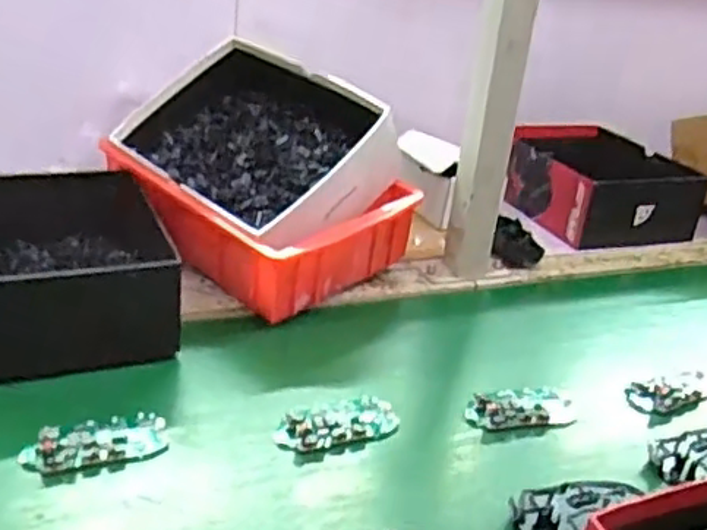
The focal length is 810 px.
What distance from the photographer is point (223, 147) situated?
33.11 inches

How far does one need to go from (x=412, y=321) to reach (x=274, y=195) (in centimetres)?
20.5

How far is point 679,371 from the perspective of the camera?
770 mm

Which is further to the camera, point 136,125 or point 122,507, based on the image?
point 136,125

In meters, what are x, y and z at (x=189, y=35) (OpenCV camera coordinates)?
(-0.203, -0.283, 1.004)

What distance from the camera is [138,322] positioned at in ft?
2.200

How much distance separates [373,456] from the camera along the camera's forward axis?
61.8 cm

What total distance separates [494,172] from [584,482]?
340 mm

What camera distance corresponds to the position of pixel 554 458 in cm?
64.2

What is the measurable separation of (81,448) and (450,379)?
34.1cm

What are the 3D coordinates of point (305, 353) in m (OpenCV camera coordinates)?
(-0.046, 0.084, 0.774)

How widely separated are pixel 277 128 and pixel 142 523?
44.3cm

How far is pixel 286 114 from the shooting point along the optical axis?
0.864 meters

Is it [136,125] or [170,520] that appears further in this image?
[136,125]

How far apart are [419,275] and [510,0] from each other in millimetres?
295

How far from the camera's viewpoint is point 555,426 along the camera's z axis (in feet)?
2.228

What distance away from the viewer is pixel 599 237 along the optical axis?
99.3 cm

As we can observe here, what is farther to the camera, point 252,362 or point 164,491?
point 252,362

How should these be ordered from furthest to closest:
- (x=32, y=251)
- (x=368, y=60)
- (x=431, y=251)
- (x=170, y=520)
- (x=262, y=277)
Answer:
1. (x=368, y=60)
2. (x=431, y=251)
3. (x=32, y=251)
4. (x=262, y=277)
5. (x=170, y=520)

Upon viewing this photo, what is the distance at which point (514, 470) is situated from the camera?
62.1cm

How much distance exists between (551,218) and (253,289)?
446 mm

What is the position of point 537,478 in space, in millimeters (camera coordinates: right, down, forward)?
(140, 161, 613)

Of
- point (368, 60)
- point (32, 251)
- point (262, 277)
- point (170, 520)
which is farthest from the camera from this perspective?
point (368, 60)
